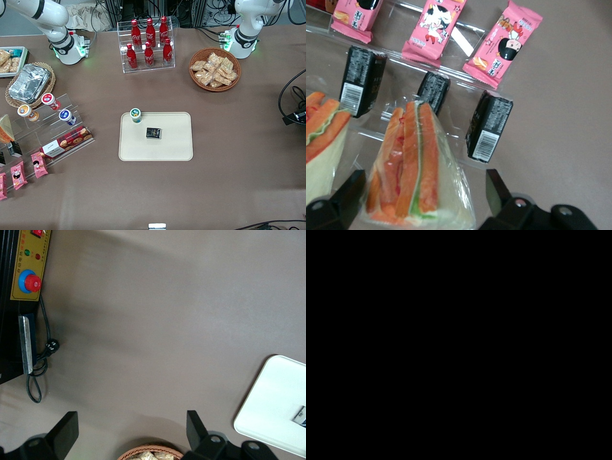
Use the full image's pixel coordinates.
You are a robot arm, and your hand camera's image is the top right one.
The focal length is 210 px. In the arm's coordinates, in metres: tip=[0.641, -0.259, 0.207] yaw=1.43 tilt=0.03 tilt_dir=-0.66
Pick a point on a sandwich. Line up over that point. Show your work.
Sandwich: pixel (412, 171)
Spot straight below the gripper: (427, 172)
Gap right in the image ~ -0.007 m
Gap up in the image ~ 0.010 m
Image right, in the arm's axes = (cos(yaw), sin(yaw)) = (cos(1.43), sin(1.43)) = (0.140, 0.990)
Image up, in the arm's axes = (-sin(yaw), cos(yaw)) = (-0.990, 0.140)
Move = gap right * image right + gap up * image up = -0.007 * (0.140, 0.990) + 0.010 * (-0.990, 0.140) = (-0.011, -0.006) m
New position = tip + move = (0.641, -0.259) + (-0.011, -0.006) = (0.630, -0.265) m
Length of the move = sqrt((-0.011)**2 + (-0.006)**2) = 0.013 m
Lined up before the move (within 0.02 m)? 0.013 < 0.02, so yes
